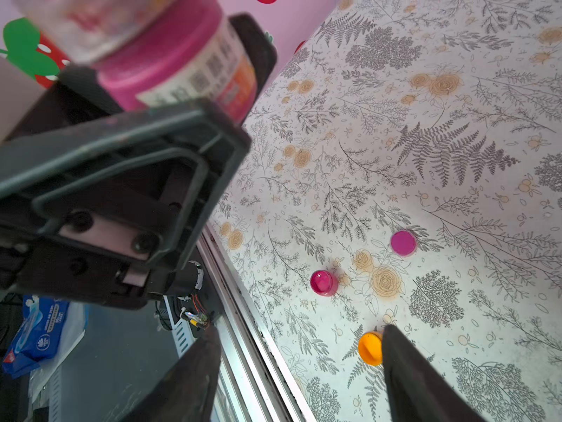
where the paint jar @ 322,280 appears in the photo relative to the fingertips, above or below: above
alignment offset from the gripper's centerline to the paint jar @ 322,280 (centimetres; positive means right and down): (3, 15)
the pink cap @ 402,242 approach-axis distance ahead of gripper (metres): 0.20
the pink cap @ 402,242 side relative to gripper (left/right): right
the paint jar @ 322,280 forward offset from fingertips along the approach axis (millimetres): 192
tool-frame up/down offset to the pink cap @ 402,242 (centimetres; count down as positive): 9
